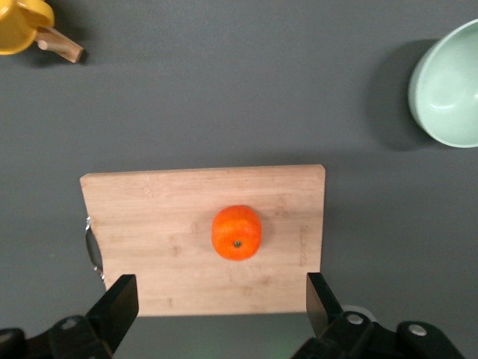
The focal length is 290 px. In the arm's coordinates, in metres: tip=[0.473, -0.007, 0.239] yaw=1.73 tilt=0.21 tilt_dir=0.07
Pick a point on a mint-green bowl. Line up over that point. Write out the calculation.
Mint-green bowl: pixel (444, 82)
Going straight down, the gripper lands at: (236, 177)
Offset right in the picture ≈ 0.255 m
Offset up in the picture ≈ 0.117 m
Picture right, in the arm's axes = (cos(yaw), sin(yaw)) = (cos(1.73), sin(1.73)) = (-0.159, 0.987)
Picture up, in the arm's axes = (-sin(yaw), cos(yaw)) = (-0.987, -0.159)
Move = offset right · picture right + offset up · picture up = 0.255 · (-0.159, 0.987) + 0.117 · (-0.987, -0.159) = (-0.156, 0.233) m
New position = tip + move = (0.473, -0.007) + (-0.156, 0.233) = (0.317, 0.226) m
Distance to move = √((-0.156)² + 0.233²) = 0.280 m
Lined up already (within 0.02 m)? 0.280 ≥ 0.02, so no
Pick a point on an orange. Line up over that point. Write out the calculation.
Orange: pixel (236, 231)
Going straight down, the gripper lands at: (236, 177)
Offset right in the picture ≈ -0.001 m
Offset up in the picture ≈ -0.054 m
Picture right, in the arm's axes = (cos(yaw), sin(yaw)) = (cos(1.73), sin(1.73)) = (-0.159, 0.987)
Picture up, in the arm's axes = (-sin(yaw), cos(yaw)) = (-0.987, -0.159)
Move = offset right · picture right + offset up · picture up = -0.001 · (-0.159, 0.987) + (-0.054) · (-0.987, -0.159) = (0.053, 0.008) m
New position = tip + move = (0.473, -0.007) + (0.053, 0.008) = (0.526, 0.001) m
Distance to move = √(0.053² + 0.008²) = 0.054 m
Lined up already (within 0.02 m)? 0.054 ≥ 0.02, so no
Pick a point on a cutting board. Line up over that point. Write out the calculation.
Cutting board: pixel (151, 217)
Going straight down, the gripper lands at: (236, 177)
Offset right in the picture ≈ -0.121 m
Offset up in the picture ≈ -0.058 m
Picture right, in the arm's axes = (cos(yaw), sin(yaw)) = (cos(1.73), sin(1.73)) = (-0.159, 0.987)
Picture up, in the arm's axes = (-sin(yaw), cos(yaw)) = (-0.987, -0.159)
Move = offset right · picture right + offset up · picture up = -0.121 · (-0.159, 0.987) + (-0.058) · (-0.987, -0.159) = (0.076, -0.110) m
New position = tip + move = (0.473, -0.007) + (0.076, -0.110) = (0.549, -0.117) m
Distance to move = √(0.076² + (-0.110)²) = 0.134 m
Lined up already (within 0.02 m)? 0.134 ≥ 0.02, so no
